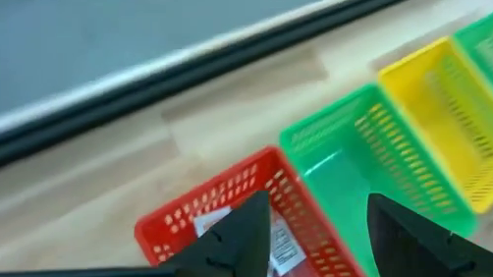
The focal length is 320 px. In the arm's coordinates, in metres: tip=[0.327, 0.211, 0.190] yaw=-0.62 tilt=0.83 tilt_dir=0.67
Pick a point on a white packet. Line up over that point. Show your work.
White packet: at (288, 255)
Where the gripper would land: (247, 261)
Error right in the picture ≈ 0.032 m
Error up in the picture ≈ 0.004 m
Picture right, in the arm's axes = (cos(yaw), sin(yaw)) = (cos(-0.62), sin(-0.62)) = (0.814, -0.581)
Picture up, in the arm's axes = (-sin(yaw), cos(yaw)) = (0.581, 0.814)
Move = error right × picture right + error up × picture up = 0.032 × (0.814, -0.581) + 0.004 × (0.581, 0.814) = (0.028, -0.015) m
Target = tip + move = (0.327, 0.211) + (0.028, -0.015) = (0.355, 0.196) m
Distance to move = √(0.028² + (-0.015)²) = 0.032 m
Already lined up (within 0.02 m)? 0.032 ≥ 0.02, so no
